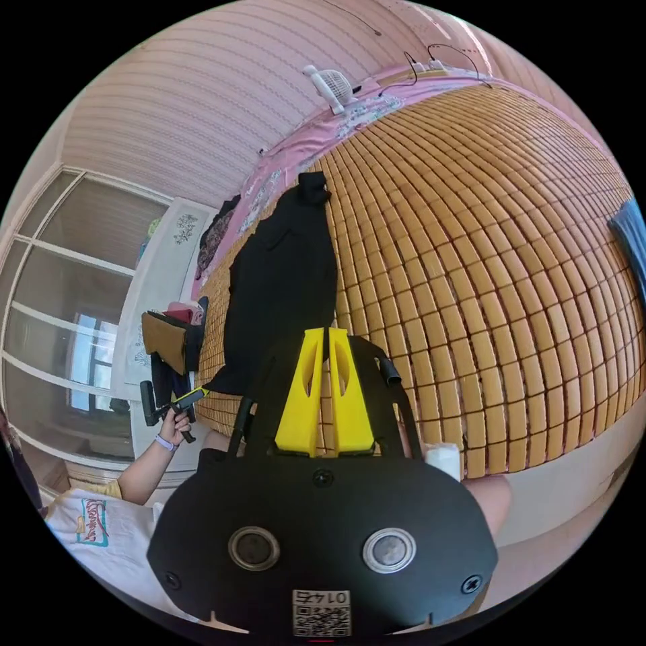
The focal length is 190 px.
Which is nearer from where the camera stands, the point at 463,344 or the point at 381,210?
the point at 463,344

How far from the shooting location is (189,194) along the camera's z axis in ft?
4.478

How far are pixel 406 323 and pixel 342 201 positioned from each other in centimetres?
31.6

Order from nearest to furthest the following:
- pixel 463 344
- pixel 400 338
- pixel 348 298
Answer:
pixel 463 344, pixel 400 338, pixel 348 298

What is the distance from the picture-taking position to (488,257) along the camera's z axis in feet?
0.544

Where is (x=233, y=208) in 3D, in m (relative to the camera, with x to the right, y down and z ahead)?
(-0.707, -0.936, 1.181)

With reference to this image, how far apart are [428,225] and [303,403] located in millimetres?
284

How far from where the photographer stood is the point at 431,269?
8.45 inches

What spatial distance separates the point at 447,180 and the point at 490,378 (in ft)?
0.987

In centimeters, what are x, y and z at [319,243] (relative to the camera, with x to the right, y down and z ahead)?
(-0.9, -17.6, 36.2)

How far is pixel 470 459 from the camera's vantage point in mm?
140

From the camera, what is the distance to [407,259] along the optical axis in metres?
0.240

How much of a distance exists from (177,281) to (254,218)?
1.042m

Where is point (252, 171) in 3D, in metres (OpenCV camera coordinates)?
(-0.643, -1.399, 1.245)

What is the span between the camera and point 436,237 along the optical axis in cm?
21.4

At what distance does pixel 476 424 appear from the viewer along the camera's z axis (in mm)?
147

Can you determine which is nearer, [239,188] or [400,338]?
[400,338]

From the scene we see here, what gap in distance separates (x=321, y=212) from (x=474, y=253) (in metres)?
0.341

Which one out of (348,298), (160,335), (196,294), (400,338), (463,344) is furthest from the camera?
(196,294)

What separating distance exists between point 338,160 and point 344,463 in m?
0.655

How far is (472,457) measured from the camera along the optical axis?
0.458 feet

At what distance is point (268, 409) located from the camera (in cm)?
6.8
